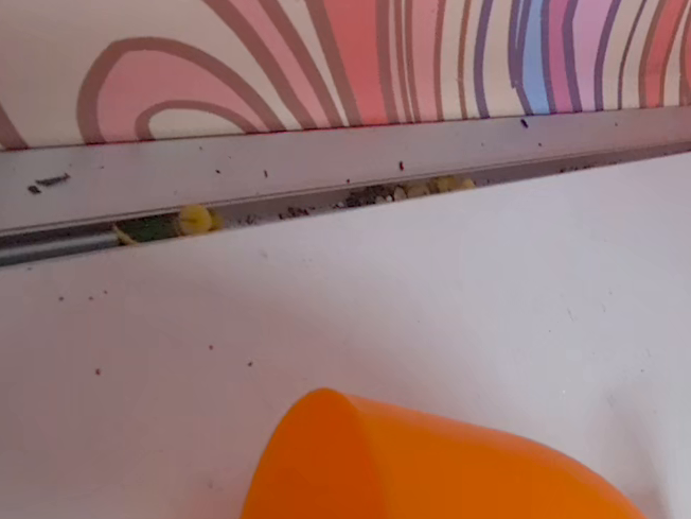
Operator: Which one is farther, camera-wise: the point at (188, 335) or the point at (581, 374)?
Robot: The point at (581, 374)
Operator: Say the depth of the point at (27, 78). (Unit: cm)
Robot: 20.5 centimeters
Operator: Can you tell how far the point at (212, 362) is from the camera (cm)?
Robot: 20.1 centimeters
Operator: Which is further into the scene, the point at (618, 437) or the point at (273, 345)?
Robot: The point at (618, 437)
